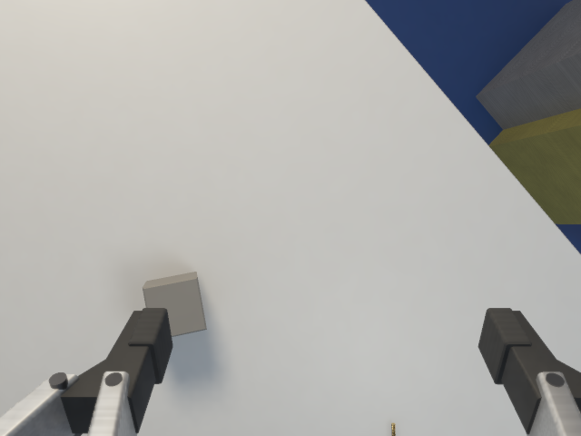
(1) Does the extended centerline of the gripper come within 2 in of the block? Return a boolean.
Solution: false
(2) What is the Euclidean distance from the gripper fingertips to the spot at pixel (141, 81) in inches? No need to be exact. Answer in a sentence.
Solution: From the end effector fingertips to the spot at pixel (141, 81) it is 10 in.
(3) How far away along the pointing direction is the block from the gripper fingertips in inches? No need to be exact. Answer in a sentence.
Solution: The remaining forward travel before the fingers are even with the block is 5 in.
